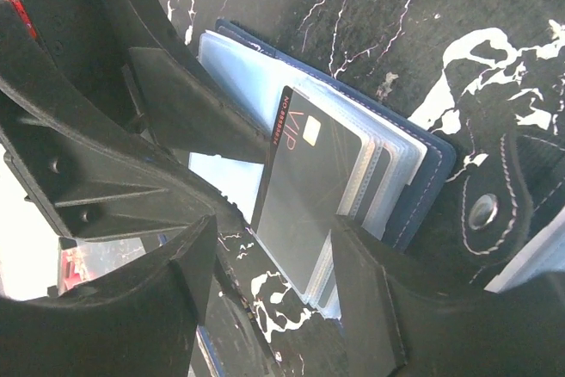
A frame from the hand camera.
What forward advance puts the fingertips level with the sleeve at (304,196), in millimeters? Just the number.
19
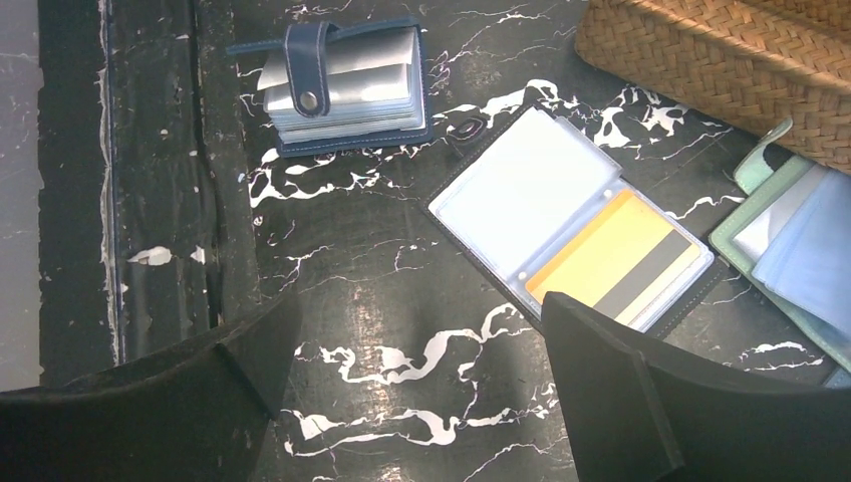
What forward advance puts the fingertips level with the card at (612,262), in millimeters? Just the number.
69
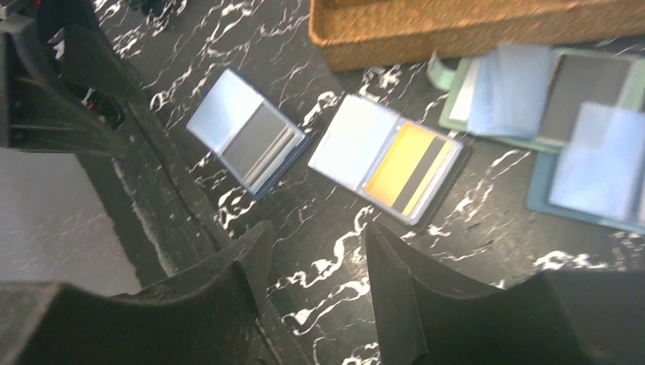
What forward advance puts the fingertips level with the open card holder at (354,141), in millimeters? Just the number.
195
